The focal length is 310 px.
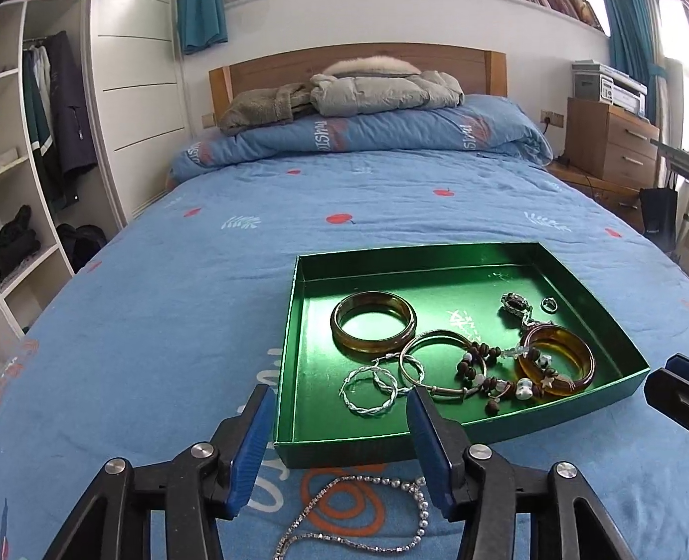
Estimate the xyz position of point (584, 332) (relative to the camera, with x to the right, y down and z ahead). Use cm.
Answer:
(24.3, 4.6, 23.8)

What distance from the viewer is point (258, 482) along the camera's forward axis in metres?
0.157

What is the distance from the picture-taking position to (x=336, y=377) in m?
0.229

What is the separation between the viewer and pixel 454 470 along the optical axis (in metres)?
0.063

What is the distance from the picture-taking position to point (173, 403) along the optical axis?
8.43 inches

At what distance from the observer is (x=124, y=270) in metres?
0.461

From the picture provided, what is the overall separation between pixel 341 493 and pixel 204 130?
6.279ft

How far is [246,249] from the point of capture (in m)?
0.438

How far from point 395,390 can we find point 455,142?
1.087 meters

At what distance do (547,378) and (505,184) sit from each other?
2.093 feet

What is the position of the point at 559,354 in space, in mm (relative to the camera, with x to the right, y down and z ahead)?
(196, 62, 223)

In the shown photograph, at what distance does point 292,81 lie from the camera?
4.393 ft

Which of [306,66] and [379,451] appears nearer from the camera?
[379,451]

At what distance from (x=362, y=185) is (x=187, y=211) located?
16.64 inches

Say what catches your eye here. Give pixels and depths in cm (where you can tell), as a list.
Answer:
- blue bedspread (160, 320): 31.5 cm
- amber bangle (556, 360)
- beaded bracelet (484, 370)
- silver chain (349, 545)
- thin bangle (441, 365)
- brown bangle (374, 323)

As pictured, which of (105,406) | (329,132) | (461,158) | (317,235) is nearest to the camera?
(105,406)

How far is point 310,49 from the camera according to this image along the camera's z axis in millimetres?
1247

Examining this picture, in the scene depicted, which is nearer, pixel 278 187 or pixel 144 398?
pixel 144 398
